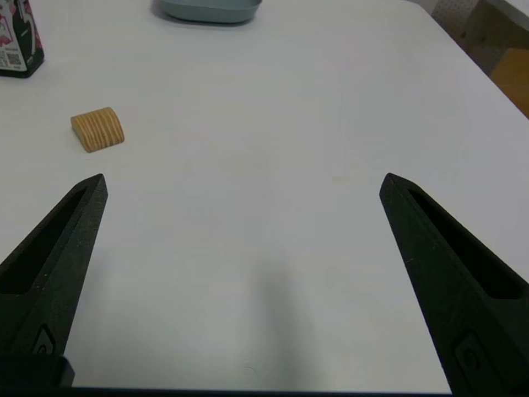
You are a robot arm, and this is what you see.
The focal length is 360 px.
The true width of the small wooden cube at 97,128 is 3 cm.
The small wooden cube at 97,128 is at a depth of 26 cm.
